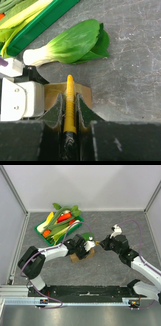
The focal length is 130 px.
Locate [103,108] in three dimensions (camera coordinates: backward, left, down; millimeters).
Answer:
(-298, -51, 64)

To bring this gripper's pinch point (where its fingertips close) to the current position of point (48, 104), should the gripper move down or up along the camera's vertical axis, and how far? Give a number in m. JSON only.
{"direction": "down", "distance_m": 0.026}

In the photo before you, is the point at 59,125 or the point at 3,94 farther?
the point at 3,94

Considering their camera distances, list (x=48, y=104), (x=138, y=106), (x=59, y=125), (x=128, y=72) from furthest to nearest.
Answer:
(x=128, y=72), (x=138, y=106), (x=48, y=104), (x=59, y=125)

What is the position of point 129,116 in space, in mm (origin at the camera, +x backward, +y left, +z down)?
(-274, -100, 73)

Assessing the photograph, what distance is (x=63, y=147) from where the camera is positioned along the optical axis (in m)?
0.078

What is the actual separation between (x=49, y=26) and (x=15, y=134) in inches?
17.25

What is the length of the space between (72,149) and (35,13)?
0.387m

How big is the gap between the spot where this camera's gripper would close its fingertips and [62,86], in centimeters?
9.6

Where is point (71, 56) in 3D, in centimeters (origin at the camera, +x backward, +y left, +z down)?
(-29.6, 2.0, -5.4)

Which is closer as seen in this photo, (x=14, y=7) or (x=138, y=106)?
(x=138, y=106)

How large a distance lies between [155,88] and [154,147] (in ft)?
0.874

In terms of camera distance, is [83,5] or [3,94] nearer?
[3,94]

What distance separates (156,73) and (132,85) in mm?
50

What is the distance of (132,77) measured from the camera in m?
0.286

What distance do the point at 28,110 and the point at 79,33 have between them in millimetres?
201

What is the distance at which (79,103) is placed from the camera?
11.2 cm

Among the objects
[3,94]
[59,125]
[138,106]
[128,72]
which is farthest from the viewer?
[128,72]

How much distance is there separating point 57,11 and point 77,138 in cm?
38.3

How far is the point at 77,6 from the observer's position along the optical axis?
0.387m

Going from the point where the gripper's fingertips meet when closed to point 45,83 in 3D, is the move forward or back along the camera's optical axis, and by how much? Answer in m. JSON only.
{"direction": "forward", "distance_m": 0.115}

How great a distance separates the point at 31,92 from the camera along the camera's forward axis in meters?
0.146

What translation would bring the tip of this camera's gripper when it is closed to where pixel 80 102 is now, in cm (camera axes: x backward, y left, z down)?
(3.3, -1.1, 0.1)

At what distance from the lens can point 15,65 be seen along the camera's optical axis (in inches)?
5.44

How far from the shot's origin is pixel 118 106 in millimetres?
286

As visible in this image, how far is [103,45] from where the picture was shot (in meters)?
0.322

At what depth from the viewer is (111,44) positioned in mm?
320
